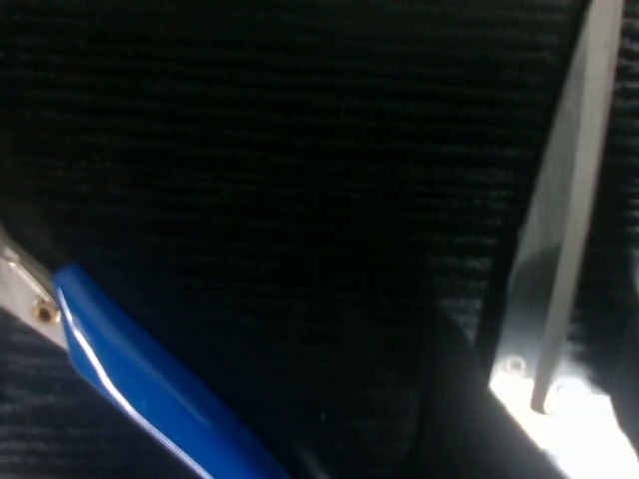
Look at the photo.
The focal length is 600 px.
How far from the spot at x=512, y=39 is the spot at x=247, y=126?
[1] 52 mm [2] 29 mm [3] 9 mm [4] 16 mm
[1]
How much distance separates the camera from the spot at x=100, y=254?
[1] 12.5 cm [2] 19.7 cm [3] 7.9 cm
[1]
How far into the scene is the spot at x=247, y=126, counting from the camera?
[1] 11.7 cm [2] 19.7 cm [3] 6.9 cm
[1]
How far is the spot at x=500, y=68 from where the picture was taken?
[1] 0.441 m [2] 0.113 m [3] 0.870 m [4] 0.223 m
[2]
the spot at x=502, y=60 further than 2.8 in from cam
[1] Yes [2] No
[1]
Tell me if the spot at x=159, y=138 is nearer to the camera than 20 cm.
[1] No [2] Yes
[2]
